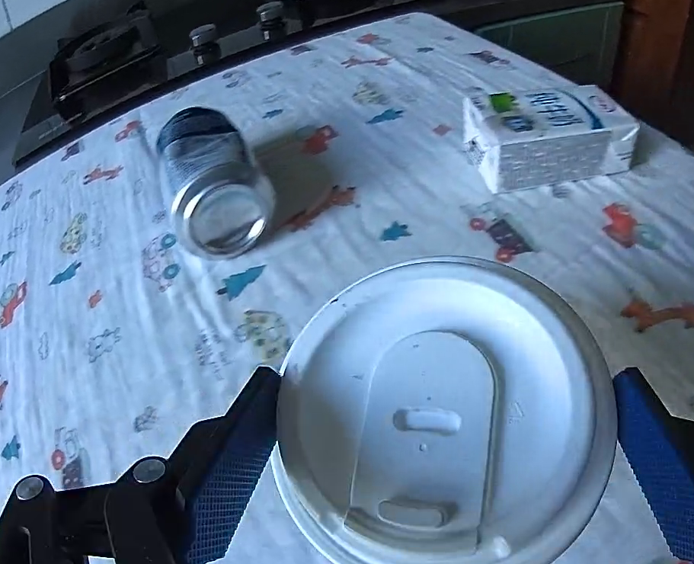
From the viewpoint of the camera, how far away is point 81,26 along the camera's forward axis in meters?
0.760

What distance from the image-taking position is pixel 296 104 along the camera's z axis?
40.7 centimetres

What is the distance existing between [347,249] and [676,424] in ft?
0.715

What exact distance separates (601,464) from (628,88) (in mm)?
1046

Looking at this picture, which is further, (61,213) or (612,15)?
(612,15)

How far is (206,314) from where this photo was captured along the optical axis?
0.263 meters

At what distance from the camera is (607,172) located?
0.922 feet

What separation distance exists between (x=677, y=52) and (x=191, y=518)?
103.5 centimetres

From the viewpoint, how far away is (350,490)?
0.318 feet

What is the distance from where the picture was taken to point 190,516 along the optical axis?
0.073 meters

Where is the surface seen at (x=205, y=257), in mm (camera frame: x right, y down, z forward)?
(-87, -14, 277)

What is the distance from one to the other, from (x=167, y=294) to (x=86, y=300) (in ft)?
0.232

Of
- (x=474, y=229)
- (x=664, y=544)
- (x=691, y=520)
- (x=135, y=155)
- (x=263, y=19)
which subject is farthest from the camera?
(x=263, y=19)

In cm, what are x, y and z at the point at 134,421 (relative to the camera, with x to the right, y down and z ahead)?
(-11.6, 7.4, 22.6)

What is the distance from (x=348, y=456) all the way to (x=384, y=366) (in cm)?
2.3

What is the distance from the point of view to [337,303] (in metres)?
0.119

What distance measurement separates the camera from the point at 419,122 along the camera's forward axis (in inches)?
13.99

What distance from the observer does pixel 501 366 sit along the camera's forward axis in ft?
0.331

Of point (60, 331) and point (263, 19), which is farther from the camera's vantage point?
point (263, 19)

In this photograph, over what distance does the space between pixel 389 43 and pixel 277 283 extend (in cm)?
34.2

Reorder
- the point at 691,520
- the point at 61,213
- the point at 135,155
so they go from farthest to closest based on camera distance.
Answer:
the point at 135,155
the point at 61,213
the point at 691,520

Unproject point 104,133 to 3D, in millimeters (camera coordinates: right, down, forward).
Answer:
(-274, -151, 450)

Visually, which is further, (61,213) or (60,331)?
(61,213)
